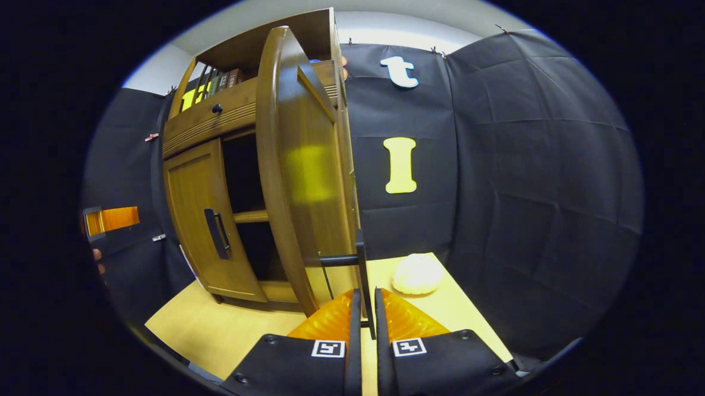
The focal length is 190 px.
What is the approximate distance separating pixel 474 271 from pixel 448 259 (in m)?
0.246

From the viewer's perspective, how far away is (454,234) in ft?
3.465

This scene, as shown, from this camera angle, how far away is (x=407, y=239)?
1056mm

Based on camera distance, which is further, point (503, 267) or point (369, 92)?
point (369, 92)

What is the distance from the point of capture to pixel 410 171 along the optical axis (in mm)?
977

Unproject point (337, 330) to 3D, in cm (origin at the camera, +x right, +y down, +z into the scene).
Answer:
(-0.9, 7.6, 7.4)

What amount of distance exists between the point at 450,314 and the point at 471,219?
2.194ft

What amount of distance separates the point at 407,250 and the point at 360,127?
2.735 ft

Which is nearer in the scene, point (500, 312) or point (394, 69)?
point (500, 312)

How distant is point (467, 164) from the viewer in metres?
0.901

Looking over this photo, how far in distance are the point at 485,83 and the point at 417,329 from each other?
3.643ft

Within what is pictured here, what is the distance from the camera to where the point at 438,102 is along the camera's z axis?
2.961 feet

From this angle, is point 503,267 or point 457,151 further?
point 457,151

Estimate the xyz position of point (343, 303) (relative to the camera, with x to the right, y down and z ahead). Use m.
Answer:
(-0.007, 0.078, 0.106)

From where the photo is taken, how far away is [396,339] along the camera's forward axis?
6.2 cm

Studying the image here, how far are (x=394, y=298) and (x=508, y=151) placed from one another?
0.886 meters

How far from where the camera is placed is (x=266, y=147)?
0.108 metres

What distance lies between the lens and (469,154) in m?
0.872

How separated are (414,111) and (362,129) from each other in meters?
0.320

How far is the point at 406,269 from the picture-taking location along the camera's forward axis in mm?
551

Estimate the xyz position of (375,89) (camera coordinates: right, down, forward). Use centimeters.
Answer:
(11.7, -66.5, 86.6)
